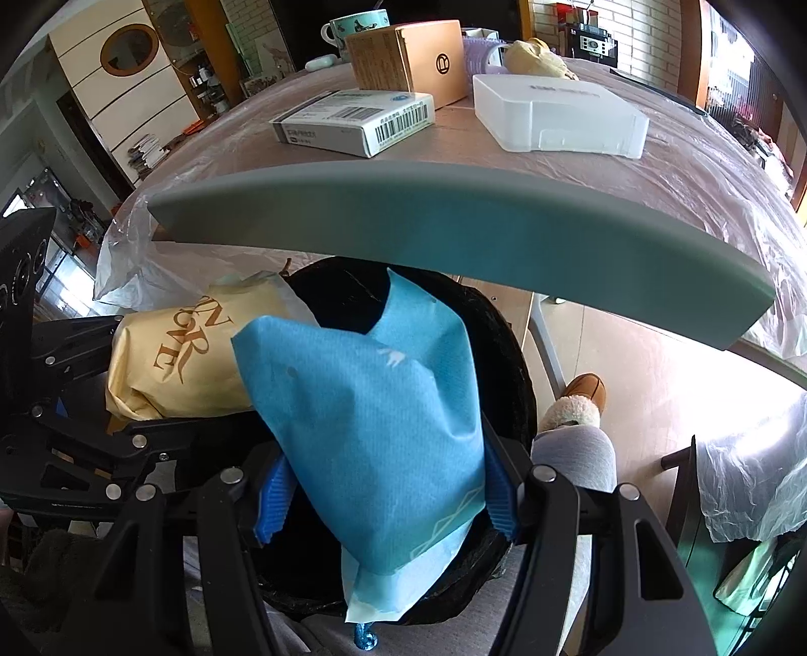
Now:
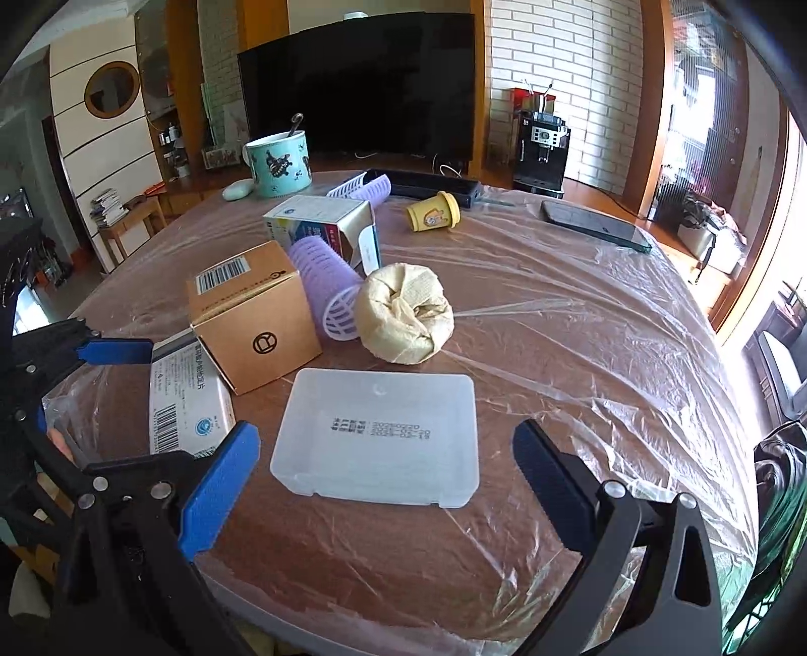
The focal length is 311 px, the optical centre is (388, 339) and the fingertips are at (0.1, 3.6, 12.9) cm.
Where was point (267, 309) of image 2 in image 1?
[446, 36]
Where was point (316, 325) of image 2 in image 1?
[468, 73]
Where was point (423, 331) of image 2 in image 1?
[567, 73]
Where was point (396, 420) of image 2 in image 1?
[574, 90]
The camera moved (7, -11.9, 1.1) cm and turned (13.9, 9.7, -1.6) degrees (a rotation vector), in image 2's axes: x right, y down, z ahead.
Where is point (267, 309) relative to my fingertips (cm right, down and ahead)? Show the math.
In image 1: (446, 36)
Lens distortion: too large to triangulate
Depth by eye ≈ 13.5 cm
Right of the camera ≈ -5.6 cm
Down from the camera ≈ -1.4 cm
From the fingertips = (right, down, depth) − fingertips = (-5.6, -1.4, 13.5) − (0.1, 3.6, 12.9) = (-5.7, -5.0, 0.6) cm
Between the fingers? no
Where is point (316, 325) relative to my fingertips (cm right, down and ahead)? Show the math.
In image 1: (468, 73)
Lens distortion: too large to triangulate
Depth by eye ≈ 17.2 cm
Right of the camera = (x − centre x) × depth ÷ focal length = (316 − 388) × 17.2 ÷ 311 = -4.0 cm
Down from the camera = (y − centre y) × depth ÷ focal length = (325 − 339) × 17.2 ÷ 311 = -0.8 cm
From the fingertips = (right, down, depth) − fingertips = (-4.0, -0.8, 17.2) − (0.1, 3.6, 12.9) = (-4.1, -4.4, 4.3) cm
Between the fingers? no
